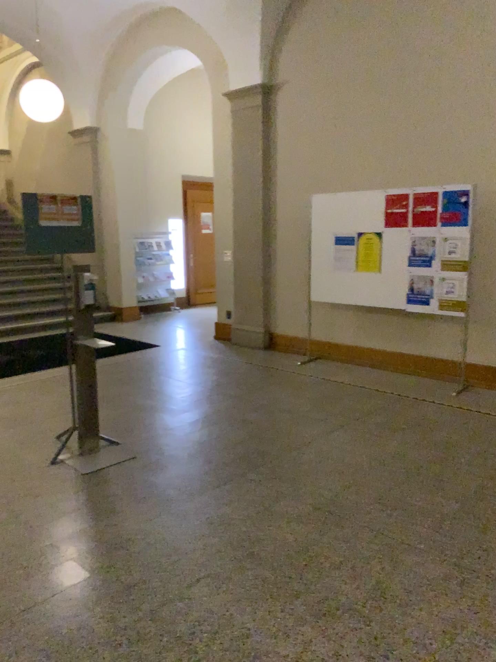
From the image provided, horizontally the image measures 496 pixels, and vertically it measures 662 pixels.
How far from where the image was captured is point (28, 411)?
4758 mm

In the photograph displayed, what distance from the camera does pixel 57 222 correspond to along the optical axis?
381 centimetres

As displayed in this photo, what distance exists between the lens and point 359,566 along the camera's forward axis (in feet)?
8.43

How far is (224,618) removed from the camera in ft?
7.33

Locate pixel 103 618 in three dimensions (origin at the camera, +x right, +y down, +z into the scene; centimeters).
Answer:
(-59, 120, 225)

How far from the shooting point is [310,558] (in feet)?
8.63

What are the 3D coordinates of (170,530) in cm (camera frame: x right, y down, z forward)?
(-40, 108, 289)

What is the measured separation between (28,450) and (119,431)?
657mm

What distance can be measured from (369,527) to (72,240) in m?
2.66

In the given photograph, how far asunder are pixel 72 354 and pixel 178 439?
3.27 feet

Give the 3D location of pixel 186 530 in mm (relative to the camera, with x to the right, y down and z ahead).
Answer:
(-319, 1082, 2891)

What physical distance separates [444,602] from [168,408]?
9.65 ft

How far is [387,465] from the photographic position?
365cm

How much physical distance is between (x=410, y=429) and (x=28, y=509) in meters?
2.77

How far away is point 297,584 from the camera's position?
2439 mm

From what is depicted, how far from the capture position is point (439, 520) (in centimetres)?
297

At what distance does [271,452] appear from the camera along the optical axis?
3.88 metres
